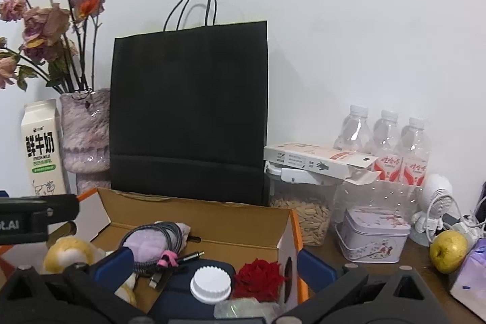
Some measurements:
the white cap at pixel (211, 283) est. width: 4.1 centimeters.
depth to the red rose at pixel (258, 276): 26.5 centimeters.
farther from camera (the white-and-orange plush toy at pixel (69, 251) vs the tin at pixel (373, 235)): The tin.
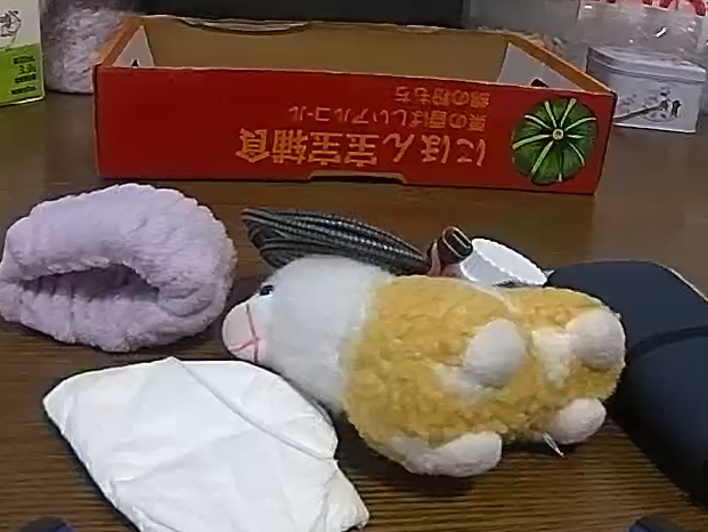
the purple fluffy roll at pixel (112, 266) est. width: 6.5 centimeters.
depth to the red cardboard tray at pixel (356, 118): 49.6 centimeters.
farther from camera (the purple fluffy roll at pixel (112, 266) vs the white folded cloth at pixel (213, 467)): The purple fluffy roll.
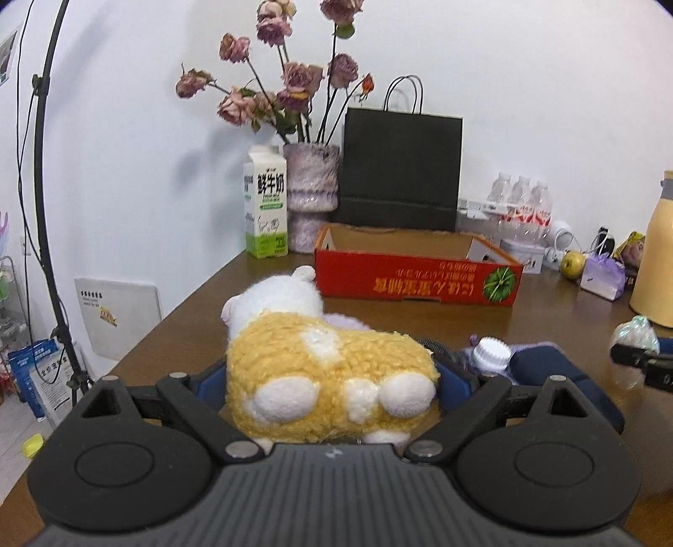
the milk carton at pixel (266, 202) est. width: 8.7 centimeters.
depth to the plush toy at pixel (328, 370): 10.0 centimeters.
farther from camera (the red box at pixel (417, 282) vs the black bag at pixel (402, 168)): The black bag.
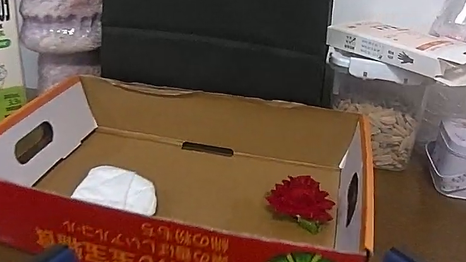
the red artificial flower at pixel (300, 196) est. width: 5.2 centimeters.
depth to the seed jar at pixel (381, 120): 47.6 centimeters.
